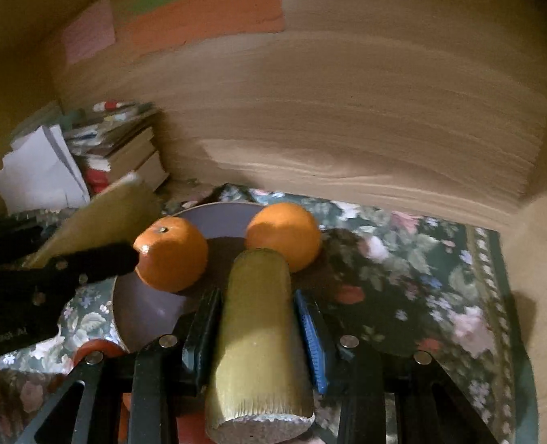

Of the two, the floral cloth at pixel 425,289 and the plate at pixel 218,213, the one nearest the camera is the floral cloth.
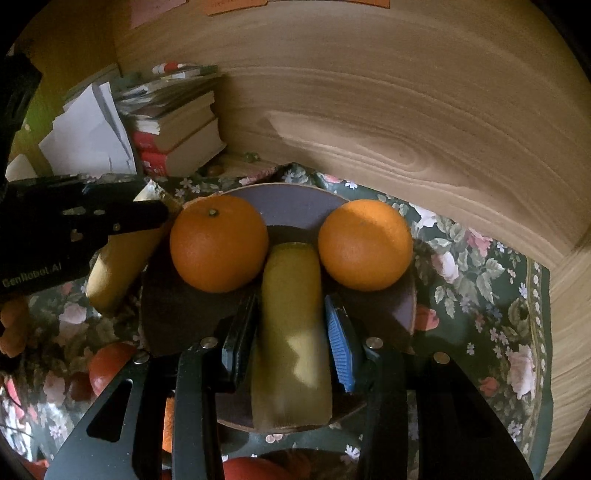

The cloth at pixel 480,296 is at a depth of 15.8 centimeters.
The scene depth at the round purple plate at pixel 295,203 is 20.1 centimeters.
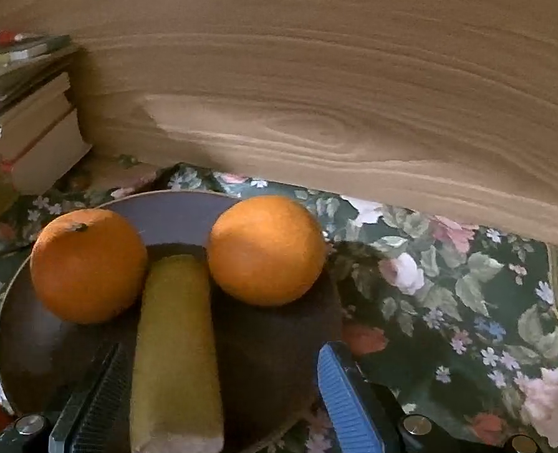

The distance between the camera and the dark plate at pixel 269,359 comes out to 18.6 centimeters.
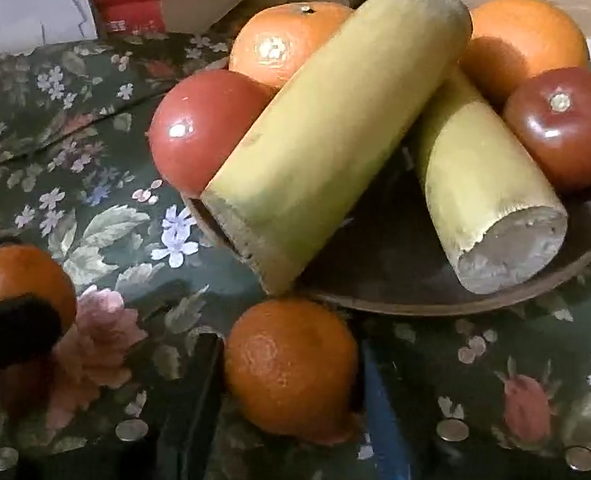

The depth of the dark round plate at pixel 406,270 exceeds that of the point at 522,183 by 3.0 centimeters.
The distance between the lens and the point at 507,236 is 10.0 centimeters.
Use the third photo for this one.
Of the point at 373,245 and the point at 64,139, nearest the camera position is the point at 373,245.
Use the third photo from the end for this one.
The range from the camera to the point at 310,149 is 24.6 centimeters.
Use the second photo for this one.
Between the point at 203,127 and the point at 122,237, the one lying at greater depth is the point at 203,127.
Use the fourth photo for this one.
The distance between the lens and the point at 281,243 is 10.5 centimeters.
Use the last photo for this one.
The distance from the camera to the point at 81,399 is 13.0 centimeters.
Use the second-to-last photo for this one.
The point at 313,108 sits 27.6 centimeters from the camera.
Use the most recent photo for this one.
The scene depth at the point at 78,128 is 23.4 centimeters.
